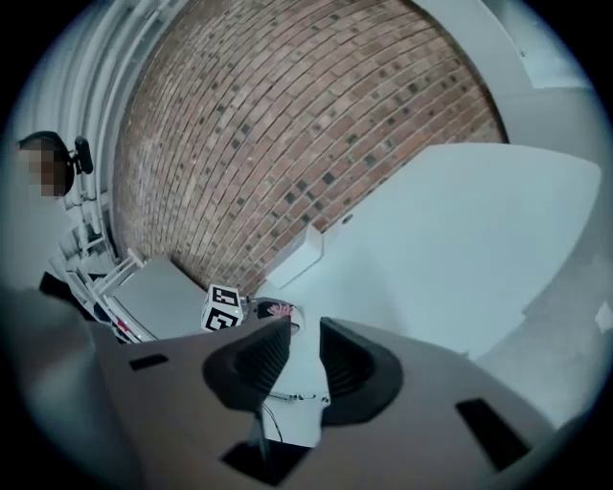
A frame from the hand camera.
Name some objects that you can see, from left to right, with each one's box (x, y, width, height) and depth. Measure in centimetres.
black and white marker cube: [201, 284, 42, 47]; 21.4 cm
white box: [266, 225, 57, 64]; 49.7 cm

